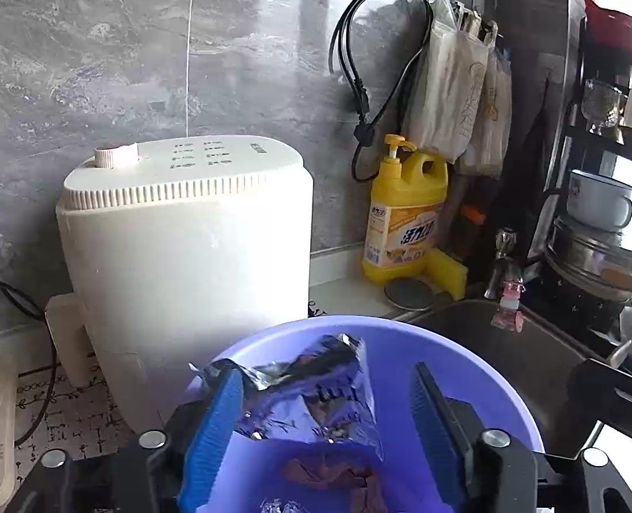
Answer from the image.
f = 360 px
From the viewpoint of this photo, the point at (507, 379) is 0.56 m away.
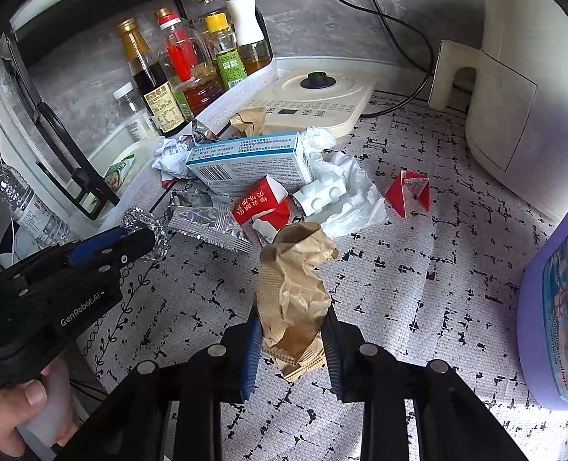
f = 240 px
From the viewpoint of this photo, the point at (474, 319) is 0.13 m away.
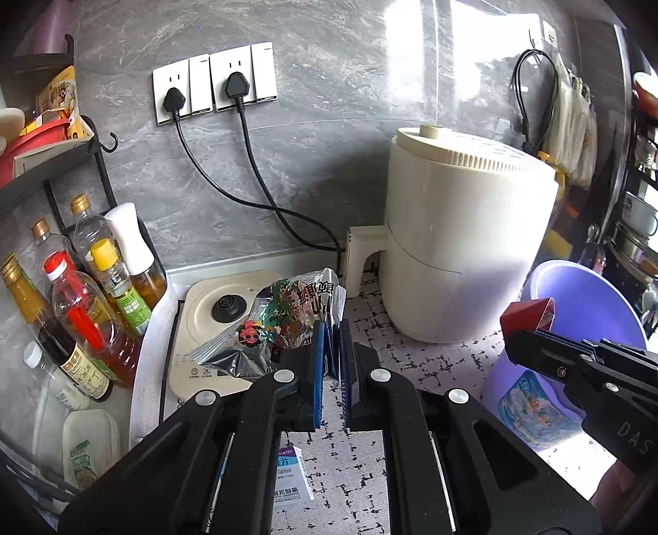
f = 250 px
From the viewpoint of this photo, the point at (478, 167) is 0.18 m away.
